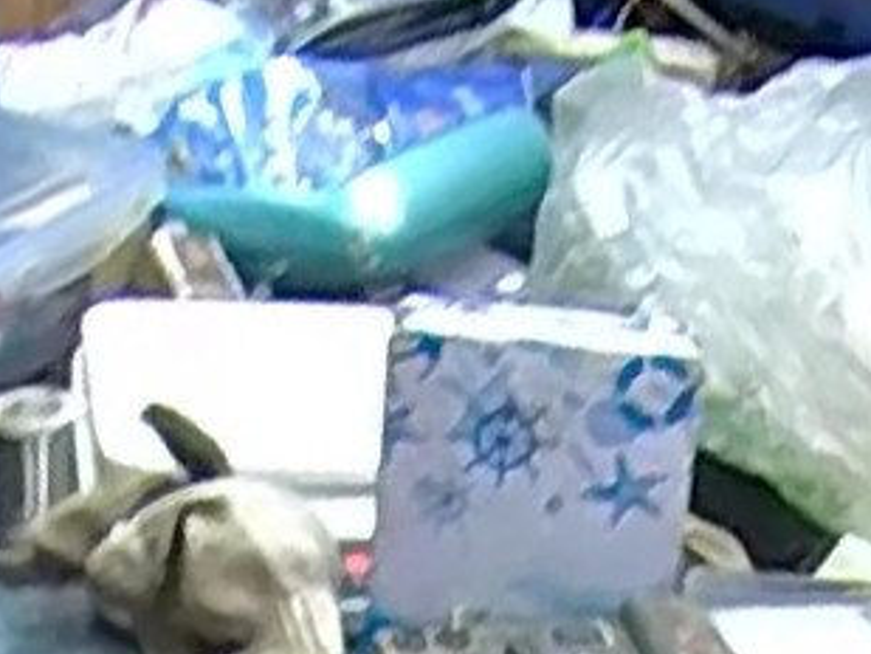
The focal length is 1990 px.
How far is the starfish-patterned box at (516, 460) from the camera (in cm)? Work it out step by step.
Edges: (380, 460), (693, 460)
Physical size ≈ 9.8 cm
Size in the image = 693 - 380 = 313 px
Distance from the camera = focal length × physical size / size in the image = 1990 × 9.8 / 313 = 62.3 cm
